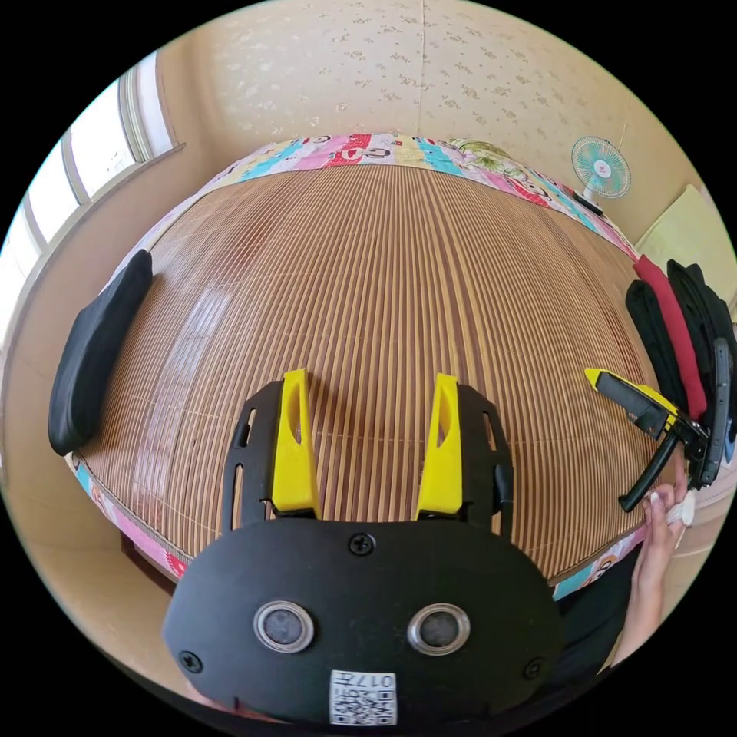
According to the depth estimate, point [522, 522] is 120 millimeters from the camera.
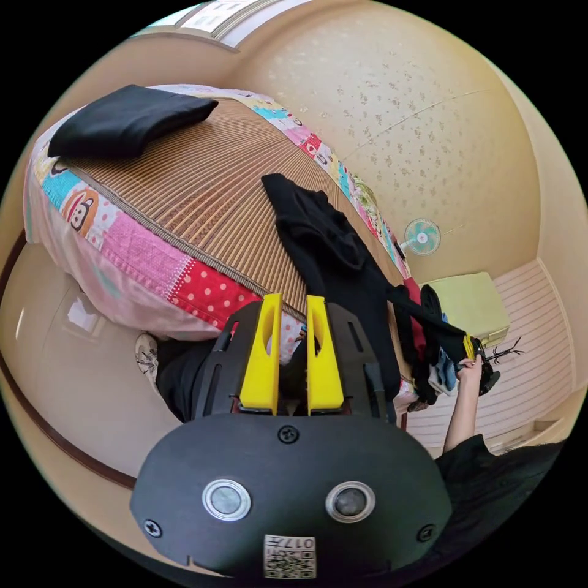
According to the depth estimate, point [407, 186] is 1116 millimeters from the camera.
